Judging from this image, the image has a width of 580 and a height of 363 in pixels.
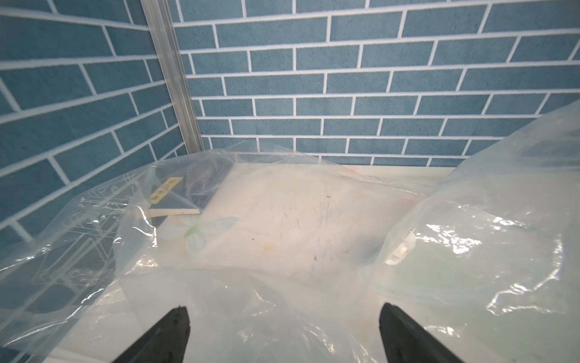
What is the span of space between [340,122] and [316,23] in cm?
16.6

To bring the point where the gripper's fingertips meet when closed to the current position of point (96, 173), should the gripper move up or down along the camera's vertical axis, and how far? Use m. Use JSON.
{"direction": "up", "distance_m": 0.071}

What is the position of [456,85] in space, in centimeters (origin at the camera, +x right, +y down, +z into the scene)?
(31.5, -17.6, 37.1)

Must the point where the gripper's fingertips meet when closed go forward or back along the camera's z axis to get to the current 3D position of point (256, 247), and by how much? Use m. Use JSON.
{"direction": "forward", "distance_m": 0.173}

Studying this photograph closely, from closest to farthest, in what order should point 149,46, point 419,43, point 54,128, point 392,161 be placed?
point 54,128, point 419,43, point 149,46, point 392,161

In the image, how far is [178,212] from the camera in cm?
31.6

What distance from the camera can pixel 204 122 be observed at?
43.5cm

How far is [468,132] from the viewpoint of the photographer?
1.351 ft

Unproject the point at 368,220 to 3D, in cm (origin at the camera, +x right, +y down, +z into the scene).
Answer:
(12.4, 4.5, 30.0)

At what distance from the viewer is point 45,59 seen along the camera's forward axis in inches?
9.67

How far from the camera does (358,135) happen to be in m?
0.44

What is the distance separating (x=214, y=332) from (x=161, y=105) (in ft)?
1.36

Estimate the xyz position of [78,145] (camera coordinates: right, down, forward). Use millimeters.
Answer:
(-288, -56, 284)

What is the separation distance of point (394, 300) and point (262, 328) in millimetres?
132

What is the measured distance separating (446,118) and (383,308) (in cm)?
45.6

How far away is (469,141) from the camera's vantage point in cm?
42.1

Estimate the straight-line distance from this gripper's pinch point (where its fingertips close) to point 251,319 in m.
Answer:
0.13

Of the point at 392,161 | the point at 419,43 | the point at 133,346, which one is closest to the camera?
the point at 133,346

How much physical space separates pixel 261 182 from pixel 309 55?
232 millimetres

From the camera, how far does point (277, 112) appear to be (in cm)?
42.1

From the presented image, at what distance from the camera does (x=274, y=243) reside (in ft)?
0.89

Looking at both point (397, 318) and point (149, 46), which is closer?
point (397, 318)

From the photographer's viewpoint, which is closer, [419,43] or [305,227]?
[305,227]

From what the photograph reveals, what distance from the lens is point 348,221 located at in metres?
0.30

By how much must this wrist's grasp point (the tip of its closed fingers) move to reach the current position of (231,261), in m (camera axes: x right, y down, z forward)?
(-0.066, 0.035, 0.157)

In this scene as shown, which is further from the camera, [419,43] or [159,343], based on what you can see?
[419,43]

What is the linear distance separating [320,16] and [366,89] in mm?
142
